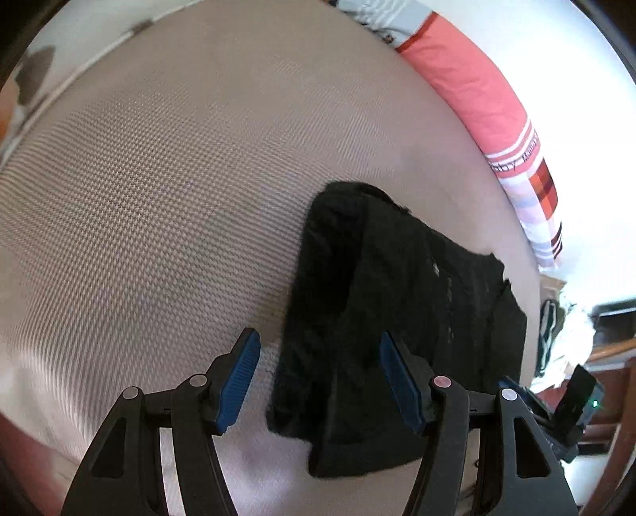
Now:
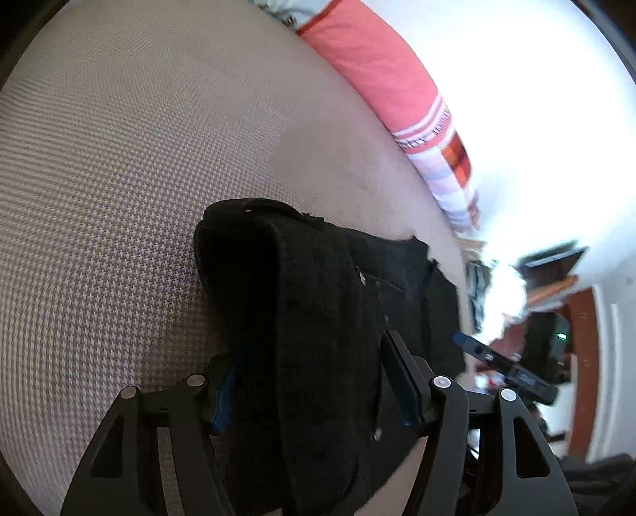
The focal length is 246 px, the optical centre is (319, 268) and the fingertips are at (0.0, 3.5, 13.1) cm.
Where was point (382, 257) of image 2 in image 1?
[458, 261]
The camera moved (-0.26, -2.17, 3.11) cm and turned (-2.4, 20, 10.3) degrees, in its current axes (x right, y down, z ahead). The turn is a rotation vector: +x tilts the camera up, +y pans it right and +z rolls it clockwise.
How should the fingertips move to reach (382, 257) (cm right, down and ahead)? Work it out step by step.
Same point in image 1: (458, 261)
Lens distortion: too large to triangulate
Estimated depth ≈ 24.8 cm
Right of the camera ≈ 6.6 cm
Down from the camera ≈ -1.2 cm
Offset = (right, down, depth) - fingertips = (6.6, -1.2, 24.8) - (0.0, 3.5, 13.1) = (6.6, -4.7, 11.7) cm
Would the fingertips close on that exact spot? no
